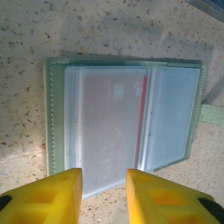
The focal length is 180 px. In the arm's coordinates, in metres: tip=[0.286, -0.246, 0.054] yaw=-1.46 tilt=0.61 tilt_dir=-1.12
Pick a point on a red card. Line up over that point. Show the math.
Red card: pixel (140, 117)
Spot straight below the gripper: (75, 150)
Gap right in the image ~ 0.055 m
Gap up in the image ~ 0.015 m
Image right, in the arm's axes = (cos(yaw), sin(yaw)) = (cos(-1.46), sin(-1.46)) = (0.111, -0.994)
Image up, in the arm's axes = (-sin(yaw), cos(yaw)) = (0.994, 0.111)
Move = gap right * image right + gap up * image up = 0.055 * (0.111, -0.994) + 0.015 * (0.994, 0.111) = (0.021, -0.053) m
Goal = tip + move = (0.286, -0.246) + (0.021, -0.053) = (0.307, -0.299) m
Distance to move = sqrt(0.021**2 + (-0.053)**2) = 0.057 m
Lined up already (within 0.02 m)? 0.057 >= 0.02, so no
